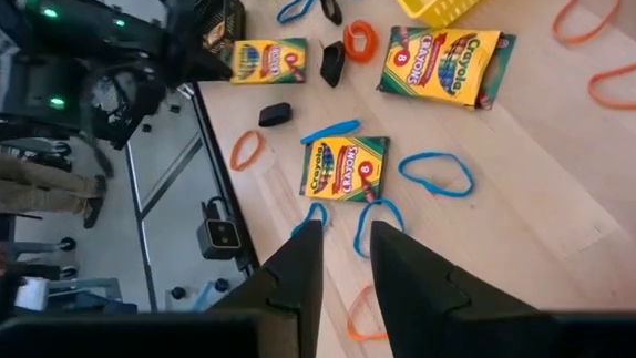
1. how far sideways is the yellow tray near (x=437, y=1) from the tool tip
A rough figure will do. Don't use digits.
nine centimetres to the right
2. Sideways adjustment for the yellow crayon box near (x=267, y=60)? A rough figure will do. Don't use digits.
eight centimetres to the left
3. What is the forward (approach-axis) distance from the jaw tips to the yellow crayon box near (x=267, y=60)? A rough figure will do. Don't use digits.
forty-three centimetres
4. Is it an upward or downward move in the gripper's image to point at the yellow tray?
up
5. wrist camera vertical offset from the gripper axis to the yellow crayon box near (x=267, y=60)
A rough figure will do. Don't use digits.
three centimetres up
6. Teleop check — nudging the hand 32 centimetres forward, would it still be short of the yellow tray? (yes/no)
no
